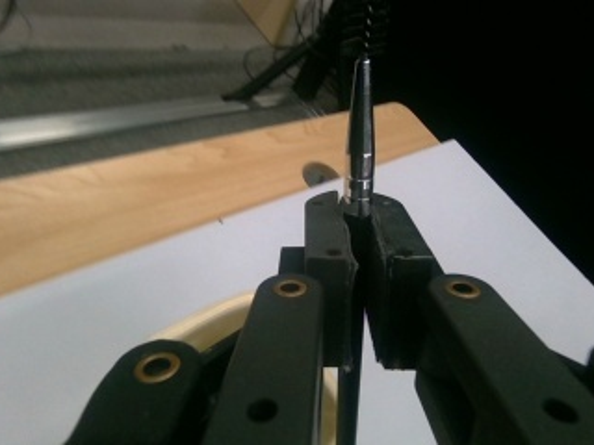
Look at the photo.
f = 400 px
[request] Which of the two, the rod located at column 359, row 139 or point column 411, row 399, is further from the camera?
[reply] Point column 411, row 399 is more distant.
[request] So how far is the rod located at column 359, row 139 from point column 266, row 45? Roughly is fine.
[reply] About 1990 mm, straight-line.
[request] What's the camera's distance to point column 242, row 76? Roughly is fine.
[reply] Roughly 1687 mm from the viewpoint.
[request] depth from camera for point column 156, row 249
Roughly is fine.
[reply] The depth is 306 mm.
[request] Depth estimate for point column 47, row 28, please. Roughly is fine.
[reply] It's roughly 1405 mm from the lens.
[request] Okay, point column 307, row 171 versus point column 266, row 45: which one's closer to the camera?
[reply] I'd say point column 307, row 171.
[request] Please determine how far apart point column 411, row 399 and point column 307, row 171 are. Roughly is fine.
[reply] approx 253 mm
